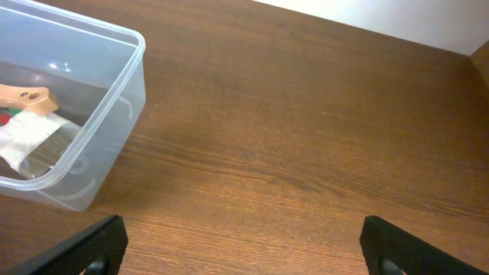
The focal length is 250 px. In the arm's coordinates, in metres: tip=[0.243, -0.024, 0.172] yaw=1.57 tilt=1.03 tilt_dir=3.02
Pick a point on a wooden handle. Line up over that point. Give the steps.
Wooden handle: at (33, 99)
Going straight down, the gripper lands at: (205, 273)
Error right in the image: about -0.188 m
Error up in the image: about 0.140 m
Image right, in the arm's axes = (cos(yaw), sin(yaw)) = (cos(1.57), sin(1.57)) = (0.001, 1.000)
Image up, in the arm's axes = (-sin(yaw), cos(yaw)) = (-1.000, 0.001)
Move = error right * image right + error up * image up = -0.188 * (0.001, 1.000) + 0.140 * (-1.000, 0.001) = (-0.140, -0.188) m
New position = tip + move = (0.243, -0.024) + (-0.140, -0.188) = (0.103, -0.212) m
Length of the move = sqrt((-0.140)^2 + (-0.188)^2) = 0.234 m
Already lined up (within 0.02 m)? 0.234 >= 0.02, so no
